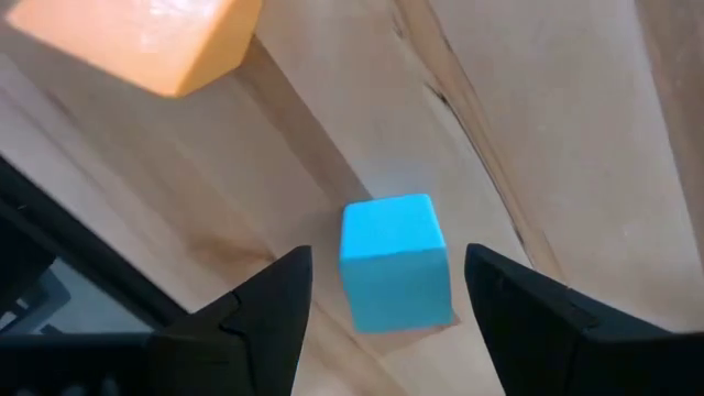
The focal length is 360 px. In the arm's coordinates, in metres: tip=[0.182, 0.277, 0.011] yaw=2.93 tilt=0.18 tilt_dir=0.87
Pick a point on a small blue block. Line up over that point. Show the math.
Small blue block: pixel (393, 262)
Spot straight below the gripper: (394, 260)
Error right in the picture ≈ -0.001 m
Error up in the picture ≈ 0.008 m
Picture right, in the arm's axes = (cos(yaw), sin(yaw)) = (cos(2.93), sin(2.93)) = (-0.978, 0.210)
Picture up, in the arm's axes = (-sin(yaw), cos(yaw)) = (-0.210, -0.978)
Move = error right * picture right + error up * picture up = -0.001 * (-0.978, 0.210) + 0.008 * (-0.210, -0.978) = (-0.001, -0.008) m
Target = tip + move = (0.182, 0.277) + (-0.001, -0.008) = (0.181, 0.269) m
Distance to move = sqrt((-0.001)^2 + (-0.008)^2) = 0.008 m
Lined up already (within 0.02 m)? 0.008 < 0.02, so yes
